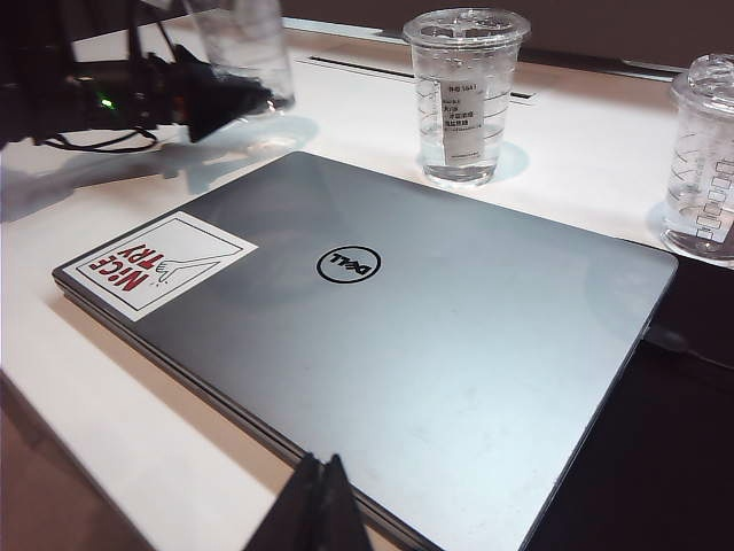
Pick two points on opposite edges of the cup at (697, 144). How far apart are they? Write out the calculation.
Physical size ≈ 12.1 cm
Edge pixels: (697, 59), (697, 257)
Apparent size = 257 - 59 = 198 px
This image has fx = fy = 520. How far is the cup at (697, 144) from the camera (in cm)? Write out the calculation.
Distance = focal length · physical size / apparent size = 520 · 12.1 / 198 = 31.8 cm
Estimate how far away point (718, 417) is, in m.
0.237
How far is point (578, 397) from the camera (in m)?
0.229
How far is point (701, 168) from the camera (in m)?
0.310
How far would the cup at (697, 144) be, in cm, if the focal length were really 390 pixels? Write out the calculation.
Distance = focal length · physical size / apparent size = 390 · 12.1 / 198 = 23.8 cm
